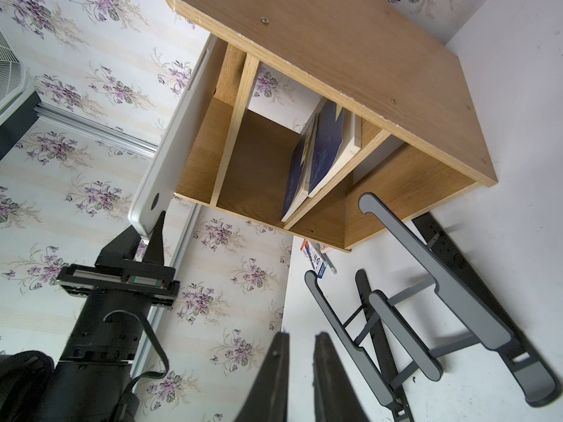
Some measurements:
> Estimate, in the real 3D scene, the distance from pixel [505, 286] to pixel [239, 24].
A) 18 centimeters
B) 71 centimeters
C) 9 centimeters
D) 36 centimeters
D
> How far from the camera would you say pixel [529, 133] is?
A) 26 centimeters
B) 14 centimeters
A
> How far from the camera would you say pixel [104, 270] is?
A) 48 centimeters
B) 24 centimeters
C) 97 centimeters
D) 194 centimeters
B
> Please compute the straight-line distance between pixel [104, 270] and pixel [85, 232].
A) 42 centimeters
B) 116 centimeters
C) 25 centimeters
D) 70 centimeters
D
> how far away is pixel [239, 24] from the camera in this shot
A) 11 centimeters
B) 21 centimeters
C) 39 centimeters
B
